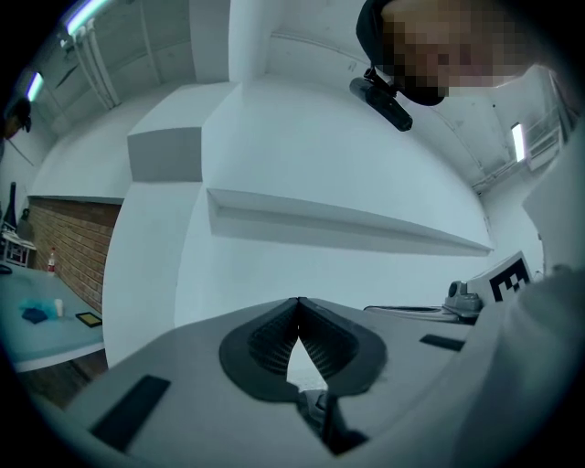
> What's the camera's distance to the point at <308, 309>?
Estimated at 3.3 in.
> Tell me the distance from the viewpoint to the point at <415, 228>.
29.1 in or so.
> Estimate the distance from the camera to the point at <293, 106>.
About 30.3 in.
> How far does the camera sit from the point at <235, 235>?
Around 23.4 in.
